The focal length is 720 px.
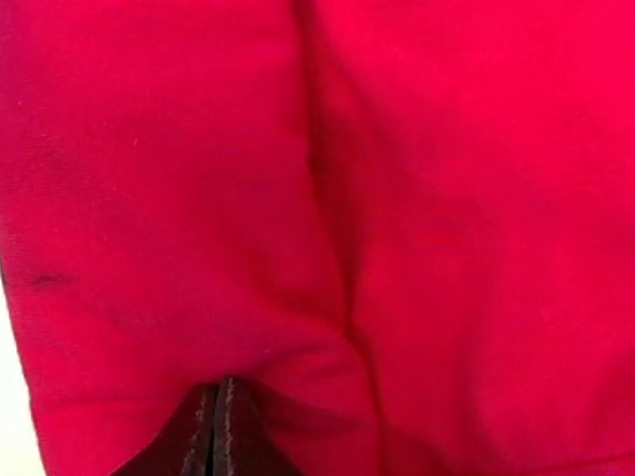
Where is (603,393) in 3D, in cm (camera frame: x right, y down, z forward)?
(5.2, 2.9, 13.5)

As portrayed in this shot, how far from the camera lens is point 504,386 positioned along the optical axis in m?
0.14

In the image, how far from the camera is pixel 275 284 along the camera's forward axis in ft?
0.46

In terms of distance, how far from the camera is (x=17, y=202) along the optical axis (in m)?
0.14

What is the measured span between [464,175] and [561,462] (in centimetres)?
5.8

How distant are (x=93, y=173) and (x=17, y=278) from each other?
29 millimetres

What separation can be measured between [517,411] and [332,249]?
4.7 cm

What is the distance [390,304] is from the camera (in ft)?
0.47

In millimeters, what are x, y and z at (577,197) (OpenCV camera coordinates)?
(46, -7, 134)

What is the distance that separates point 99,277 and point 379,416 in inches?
2.50

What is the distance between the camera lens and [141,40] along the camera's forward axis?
13.5 centimetres

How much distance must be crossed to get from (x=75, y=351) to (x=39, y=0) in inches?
2.70

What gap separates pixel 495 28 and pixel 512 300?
4.9cm

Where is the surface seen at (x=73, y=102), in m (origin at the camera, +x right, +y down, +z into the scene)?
(-0.046, -0.026, 0.135)

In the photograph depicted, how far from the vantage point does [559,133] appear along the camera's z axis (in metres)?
0.13

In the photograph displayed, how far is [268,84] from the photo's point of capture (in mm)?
140

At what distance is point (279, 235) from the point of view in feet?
0.46

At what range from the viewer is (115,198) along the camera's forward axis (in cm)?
13.6
